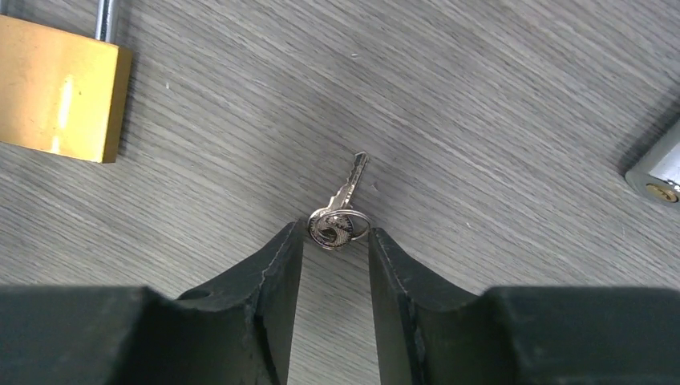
If someone looks at this photo as it is, which side, left or right, should they search for the padlock near [64, 70]? left
In this photo, which edge of the padlock near [64, 70] faces toward the small silver key near [331, 232]: right or left? right
